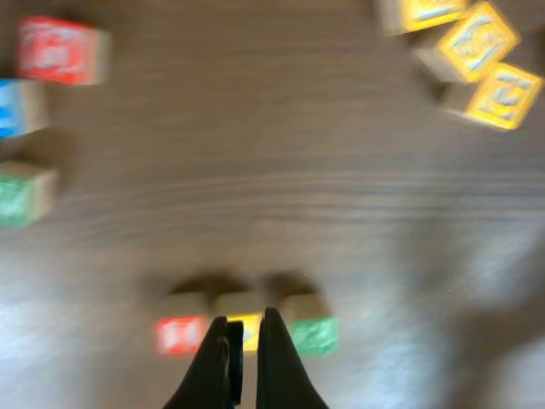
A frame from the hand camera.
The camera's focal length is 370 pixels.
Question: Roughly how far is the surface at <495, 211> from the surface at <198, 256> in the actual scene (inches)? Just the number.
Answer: 9

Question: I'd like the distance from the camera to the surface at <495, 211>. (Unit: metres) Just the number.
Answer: 0.28

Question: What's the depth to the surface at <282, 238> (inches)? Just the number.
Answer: 11

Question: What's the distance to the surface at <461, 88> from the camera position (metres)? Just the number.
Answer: 0.23

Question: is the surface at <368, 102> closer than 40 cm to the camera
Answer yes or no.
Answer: Yes

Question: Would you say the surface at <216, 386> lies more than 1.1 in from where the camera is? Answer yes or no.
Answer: Yes

